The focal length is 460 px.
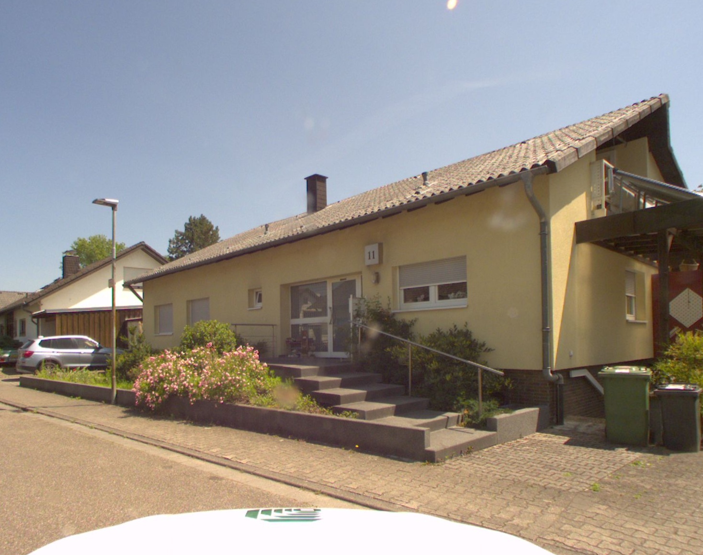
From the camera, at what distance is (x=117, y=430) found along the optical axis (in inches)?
274

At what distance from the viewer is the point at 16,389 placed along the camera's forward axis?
42.2ft

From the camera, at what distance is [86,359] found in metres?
16.8

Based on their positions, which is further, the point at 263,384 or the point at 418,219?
the point at 418,219

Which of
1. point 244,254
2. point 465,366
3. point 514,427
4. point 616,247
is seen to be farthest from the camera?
point 244,254

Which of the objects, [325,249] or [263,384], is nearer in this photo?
[263,384]

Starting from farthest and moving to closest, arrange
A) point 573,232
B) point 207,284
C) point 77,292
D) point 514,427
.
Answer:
point 77,292, point 207,284, point 573,232, point 514,427

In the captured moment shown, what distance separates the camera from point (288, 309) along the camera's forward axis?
13052mm

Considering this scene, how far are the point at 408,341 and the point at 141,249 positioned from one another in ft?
68.5

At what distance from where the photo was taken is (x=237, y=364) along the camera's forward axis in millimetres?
8663

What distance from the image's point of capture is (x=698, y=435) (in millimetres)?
6730

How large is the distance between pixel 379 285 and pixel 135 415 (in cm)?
584

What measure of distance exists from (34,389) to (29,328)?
13.0 meters

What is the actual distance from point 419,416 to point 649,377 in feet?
10.5

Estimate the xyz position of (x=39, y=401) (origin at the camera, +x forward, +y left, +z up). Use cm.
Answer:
(1019, 775, -299)

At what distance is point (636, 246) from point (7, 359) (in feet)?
81.3

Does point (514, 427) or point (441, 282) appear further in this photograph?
point (441, 282)

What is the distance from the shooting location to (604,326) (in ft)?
33.1

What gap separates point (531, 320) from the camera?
8.44 metres

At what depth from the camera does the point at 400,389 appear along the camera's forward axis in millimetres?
8337

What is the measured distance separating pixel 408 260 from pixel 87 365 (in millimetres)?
11656

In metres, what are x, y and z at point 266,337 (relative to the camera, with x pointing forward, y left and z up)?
(13.22, 2.53, -1.72)

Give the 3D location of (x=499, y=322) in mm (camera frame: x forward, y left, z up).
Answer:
(8806, -2554, -823)
